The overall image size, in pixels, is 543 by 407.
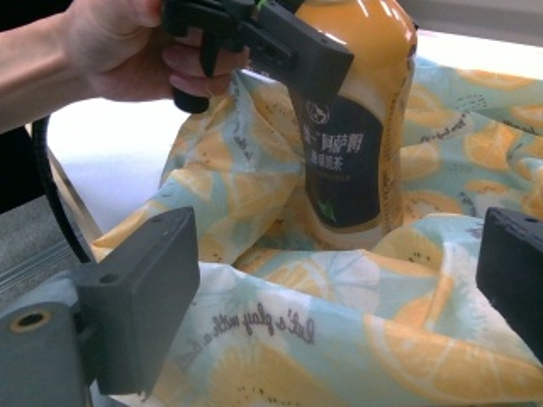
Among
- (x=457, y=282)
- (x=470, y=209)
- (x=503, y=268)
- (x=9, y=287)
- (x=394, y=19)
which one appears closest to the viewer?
(x=503, y=268)

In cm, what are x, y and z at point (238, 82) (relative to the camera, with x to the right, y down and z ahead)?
(-1.9, -7.2, 22.2)

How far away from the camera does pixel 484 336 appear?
8.8 centimetres

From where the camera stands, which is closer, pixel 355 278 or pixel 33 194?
pixel 355 278

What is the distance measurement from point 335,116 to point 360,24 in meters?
0.036

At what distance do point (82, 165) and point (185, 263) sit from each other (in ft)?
1.098

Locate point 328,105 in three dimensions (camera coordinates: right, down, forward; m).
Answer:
(0.023, -0.040, 0.149)

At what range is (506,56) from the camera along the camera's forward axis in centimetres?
41.8

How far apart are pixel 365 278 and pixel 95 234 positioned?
234mm

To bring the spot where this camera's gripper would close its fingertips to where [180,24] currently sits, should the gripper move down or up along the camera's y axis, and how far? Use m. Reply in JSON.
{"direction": "up", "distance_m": 0.085}

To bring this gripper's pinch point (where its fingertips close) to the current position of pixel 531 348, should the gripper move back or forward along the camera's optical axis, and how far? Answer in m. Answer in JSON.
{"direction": "back", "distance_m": 0.042}

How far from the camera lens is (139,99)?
0.849 feet

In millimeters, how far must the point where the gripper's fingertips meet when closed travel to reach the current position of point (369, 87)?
67

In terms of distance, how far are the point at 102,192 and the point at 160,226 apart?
0.273 metres

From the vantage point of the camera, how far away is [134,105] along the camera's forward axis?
476 mm

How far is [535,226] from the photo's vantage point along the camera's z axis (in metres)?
0.074

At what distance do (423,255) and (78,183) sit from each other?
1.053ft

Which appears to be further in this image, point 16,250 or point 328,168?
point 16,250

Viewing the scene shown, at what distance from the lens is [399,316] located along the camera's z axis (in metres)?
0.117

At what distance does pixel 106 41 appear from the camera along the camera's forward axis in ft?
0.689

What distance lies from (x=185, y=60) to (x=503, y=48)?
1.394 ft

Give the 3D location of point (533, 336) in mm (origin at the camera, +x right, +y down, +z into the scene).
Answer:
(52, 26, 68)

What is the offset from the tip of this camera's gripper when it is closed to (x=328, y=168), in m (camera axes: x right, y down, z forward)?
(0.008, -0.025, 0.060)

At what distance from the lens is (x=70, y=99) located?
0.268 metres

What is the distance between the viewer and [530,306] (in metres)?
0.069

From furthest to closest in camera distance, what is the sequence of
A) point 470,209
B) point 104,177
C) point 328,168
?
point 104,177
point 470,209
point 328,168

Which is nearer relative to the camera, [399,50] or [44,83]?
[399,50]
